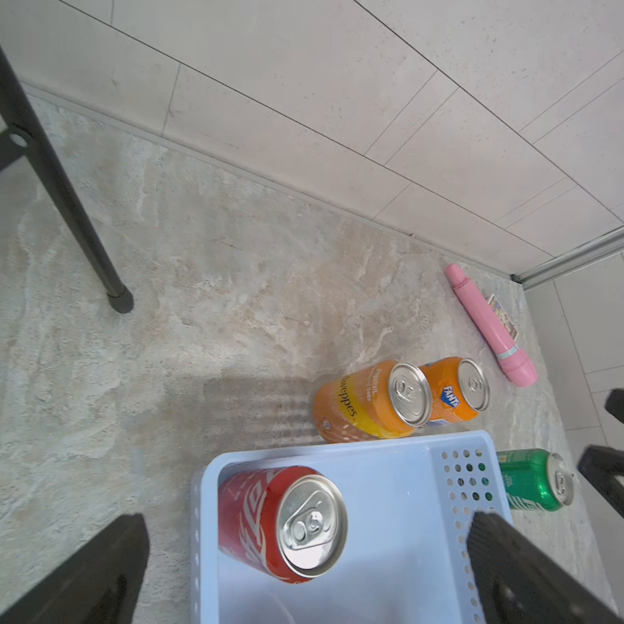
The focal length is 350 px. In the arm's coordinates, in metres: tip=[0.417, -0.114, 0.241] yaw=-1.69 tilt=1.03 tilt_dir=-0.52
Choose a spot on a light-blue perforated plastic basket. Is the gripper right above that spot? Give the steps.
Light-blue perforated plastic basket: at (402, 577)
Where the gripper would land: (148, 511)
Offset right in the image ≈ 0.263 m
Offset up in the image ≈ -0.062 m
Image right, in the arm's axes = (cos(yaw), sin(yaw)) = (cos(-1.69), sin(-1.69)) = (-0.119, -0.993)
Image up, in the arm's axes = (-sin(yaw), cos(yaw)) = (0.993, -0.119)
Move = offset right * image right + offset up * image up = 0.263 * (-0.119, -0.993) + (-0.062) * (0.993, -0.119) = (-0.093, -0.254) m
Goal = tip + move = (0.417, -0.114) + (-0.093, -0.254) = (0.324, -0.368) m
Distance to move = sqrt((-0.093)^2 + (-0.254)^2) = 0.270 m
Lined up (within 0.02 m)? 0.270 >= 0.02, so no
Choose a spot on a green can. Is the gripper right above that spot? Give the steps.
Green can: at (537, 475)
Where the gripper would land: (148, 511)
Offset right in the image ≈ 0.377 m
Offset up in the image ≈ 0.030 m
Image right, in the arm's axes = (cos(yaw), sin(yaw)) = (cos(-1.69), sin(-1.69)) = (-0.119, -0.993)
Image up, in the arm's axes = (-sin(yaw), cos(yaw)) = (0.993, -0.119)
Move = offset right * image right + offset up * image up = 0.377 * (-0.119, -0.993) + 0.030 * (0.993, -0.119) = (-0.015, -0.378) m
Goal = tip + move = (0.417, -0.114) + (-0.015, -0.378) = (0.402, -0.492) m
Distance to move = sqrt((-0.015)^2 + (-0.378)^2) = 0.378 m
Lined up (within 0.02 m)? 0.378 >= 0.02, so no
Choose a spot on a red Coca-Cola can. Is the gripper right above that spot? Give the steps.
Red Coca-Cola can: at (281, 508)
Where the gripper would land: (148, 511)
Offset right in the image ≈ 0.053 m
Offset up in the image ≈ 0.003 m
Image right, in the arm's axes = (cos(yaw), sin(yaw)) = (cos(-1.69), sin(-1.69)) = (-0.119, -0.993)
Image up, in the arm's axes = (-sin(yaw), cos(yaw)) = (0.993, -0.119)
Move = offset right * image right + offset up * image up = 0.053 * (-0.119, -0.993) + 0.003 * (0.993, -0.119) = (-0.003, -0.053) m
Goal = tip + move = (0.417, -0.114) + (-0.003, -0.053) = (0.414, -0.167) m
Distance to move = sqrt((-0.003)^2 + (-0.053)^2) = 0.053 m
Lined up (within 0.02 m)? 0.053 >= 0.02, so no
